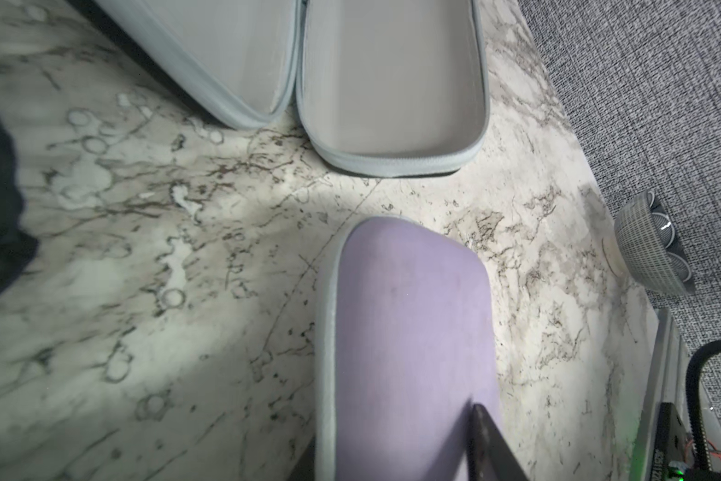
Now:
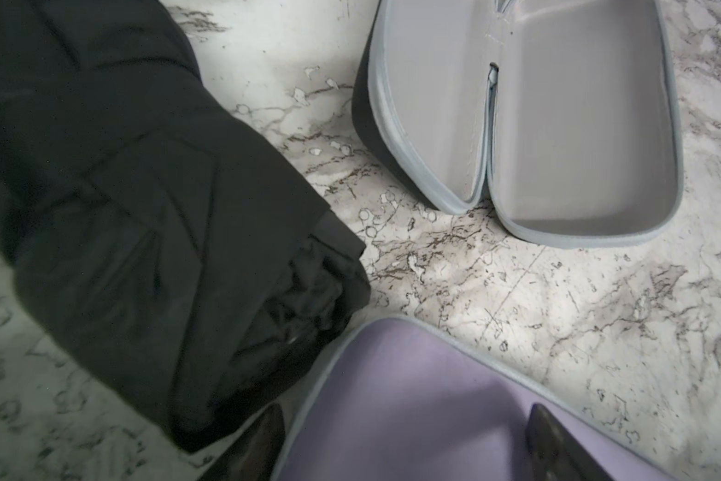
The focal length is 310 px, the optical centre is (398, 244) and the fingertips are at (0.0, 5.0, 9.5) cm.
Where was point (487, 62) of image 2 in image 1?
out of view
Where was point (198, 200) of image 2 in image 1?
out of view
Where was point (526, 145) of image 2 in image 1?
[347, 72]
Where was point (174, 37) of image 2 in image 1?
out of view
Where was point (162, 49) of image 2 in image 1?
out of view
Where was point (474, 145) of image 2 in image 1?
[277, 56]
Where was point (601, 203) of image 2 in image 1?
[423, 135]
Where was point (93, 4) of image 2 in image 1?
out of view
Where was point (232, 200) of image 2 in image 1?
out of view
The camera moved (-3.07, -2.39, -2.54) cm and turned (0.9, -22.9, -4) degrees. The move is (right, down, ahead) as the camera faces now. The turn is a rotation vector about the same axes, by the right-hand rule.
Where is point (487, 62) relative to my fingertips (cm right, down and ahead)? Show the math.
Match in image 1: out of view, so can't triangulate
Depth by eye ≈ 18.1 cm
Right of the camera ≈ 5.2 cm
Down from the camera ≈ -10.0 cm
Offset = (right, down, depth) - fingertips = (5.2, -10.0, 18.1) - (0.0, 5.0, 9.5) = (5.2, -15.0, 8.6) cm
Is that point where the fingertips would close? no
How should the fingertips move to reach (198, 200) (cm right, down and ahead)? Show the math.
Match in image 1: out of view, so can't triangulate
Depth by eye ≈ 7.8 cm
Right of the camera = (x - centre x) · depth / focal length = (198 - 398) · 7.8 / 310 = -5.0 cm
Down from the camera = (y - centre y) · depth / focal length = (200 - 244) · 7.8 / 310 = -1.1 cm
Offset = (right, down, depth) - fingertips = (-5.0, -1.1, 7.8) - (0.0, 5.0, 9.5) = (-5.0, -6.1, -1.7) cm
Is that point where the fingertips would close? no
